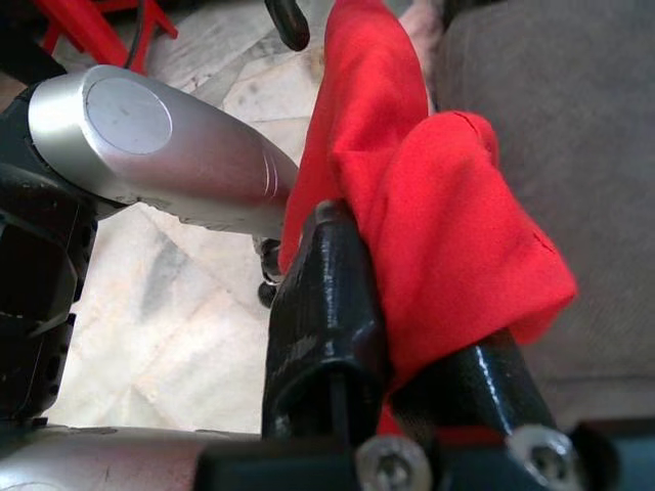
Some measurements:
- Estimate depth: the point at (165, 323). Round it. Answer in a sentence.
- The depth is 88 cm.
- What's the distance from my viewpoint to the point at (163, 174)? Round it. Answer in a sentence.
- I'd estimate 27 cm.
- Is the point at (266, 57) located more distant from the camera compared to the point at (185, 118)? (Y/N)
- Y
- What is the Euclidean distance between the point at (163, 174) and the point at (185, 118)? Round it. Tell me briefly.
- Roughly 4 cm in a straight line.
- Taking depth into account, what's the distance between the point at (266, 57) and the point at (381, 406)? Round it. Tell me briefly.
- Around 122 cm.
